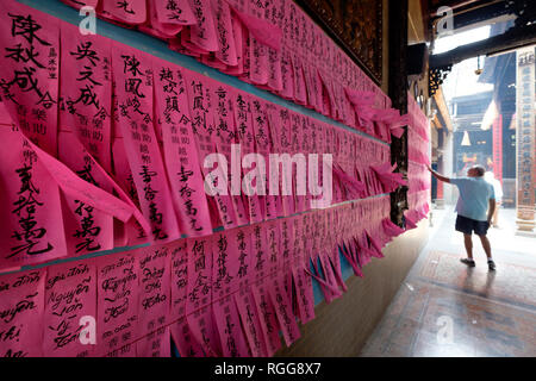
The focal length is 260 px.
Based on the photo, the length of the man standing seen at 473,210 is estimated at 5.3 ft.
